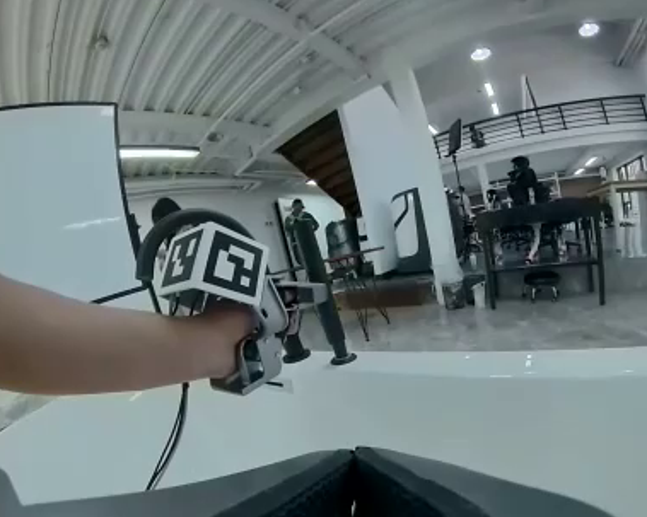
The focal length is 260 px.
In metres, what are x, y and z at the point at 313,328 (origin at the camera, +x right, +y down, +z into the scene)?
(-0.130, 0.810, 2.946)

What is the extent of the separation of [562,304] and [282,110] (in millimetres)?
4056

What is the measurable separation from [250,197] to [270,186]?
52.3 cm

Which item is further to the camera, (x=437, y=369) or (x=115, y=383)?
(x=437, y=369)

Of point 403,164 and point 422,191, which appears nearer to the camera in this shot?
point 422,191

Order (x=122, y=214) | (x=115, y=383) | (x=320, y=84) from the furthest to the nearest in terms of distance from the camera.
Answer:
(x=320, y=84) > (x=122, y=214) > (x=115, y=383)

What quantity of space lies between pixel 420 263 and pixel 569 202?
71.12 inches

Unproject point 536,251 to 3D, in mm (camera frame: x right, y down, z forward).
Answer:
(1908, -158, 1926)

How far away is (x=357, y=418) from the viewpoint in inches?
13.03

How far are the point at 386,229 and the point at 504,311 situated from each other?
1.921 m

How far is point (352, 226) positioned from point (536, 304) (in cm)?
316.4

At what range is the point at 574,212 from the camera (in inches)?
59.08

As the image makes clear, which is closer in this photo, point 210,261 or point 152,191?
point 210,261

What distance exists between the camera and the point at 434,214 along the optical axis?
102.24 inches

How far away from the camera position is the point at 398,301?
301.8 cm

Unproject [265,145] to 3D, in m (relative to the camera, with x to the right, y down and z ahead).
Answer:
(-0.900, -1.755, 4.014)

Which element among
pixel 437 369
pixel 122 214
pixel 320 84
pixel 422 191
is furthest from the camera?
pixel 320 84

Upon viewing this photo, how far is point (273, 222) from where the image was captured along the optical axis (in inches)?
210.87

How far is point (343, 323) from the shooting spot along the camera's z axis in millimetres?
2879

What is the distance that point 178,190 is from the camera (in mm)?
4309

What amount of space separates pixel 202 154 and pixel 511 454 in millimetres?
4544

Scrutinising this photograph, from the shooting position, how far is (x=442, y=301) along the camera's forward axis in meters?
2.516

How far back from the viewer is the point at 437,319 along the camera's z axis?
2.158m
